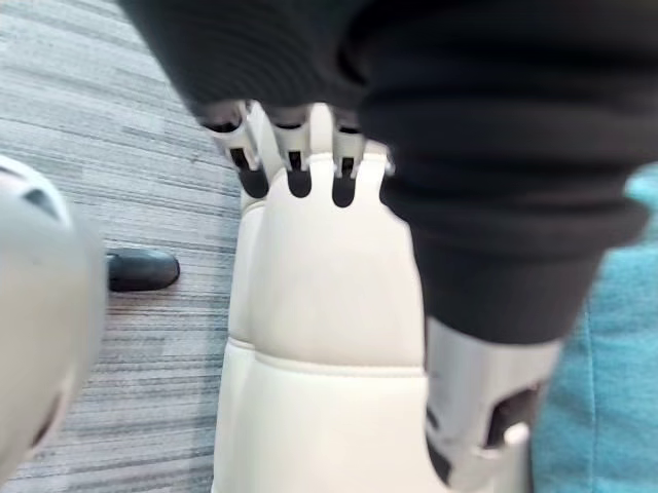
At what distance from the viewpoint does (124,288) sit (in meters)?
0.500

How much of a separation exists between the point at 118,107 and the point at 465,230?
26.87 inches

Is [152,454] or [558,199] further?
[152,454]

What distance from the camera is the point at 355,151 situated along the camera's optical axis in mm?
157

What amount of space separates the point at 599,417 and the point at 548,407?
0.110ft

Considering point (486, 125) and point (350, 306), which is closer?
point (486, 125)

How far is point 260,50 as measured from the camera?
0.057m

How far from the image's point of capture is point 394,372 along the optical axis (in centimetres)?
24.4

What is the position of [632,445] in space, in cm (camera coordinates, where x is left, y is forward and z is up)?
(-21.1, 21.7, -13.5)

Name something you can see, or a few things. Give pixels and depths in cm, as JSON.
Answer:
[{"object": "blue cushion", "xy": [608, 411], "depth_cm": 22.7}]

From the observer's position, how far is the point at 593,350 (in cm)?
23.9

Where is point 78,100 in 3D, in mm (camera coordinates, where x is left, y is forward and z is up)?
(432, 518, 261)

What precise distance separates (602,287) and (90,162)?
0.694 m

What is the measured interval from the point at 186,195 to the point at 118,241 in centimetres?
13.3

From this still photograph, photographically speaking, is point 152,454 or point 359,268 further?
point 152,454

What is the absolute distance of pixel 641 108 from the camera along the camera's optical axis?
40 mm

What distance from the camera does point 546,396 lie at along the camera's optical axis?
256 mm

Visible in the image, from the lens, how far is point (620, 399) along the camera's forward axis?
225 mm
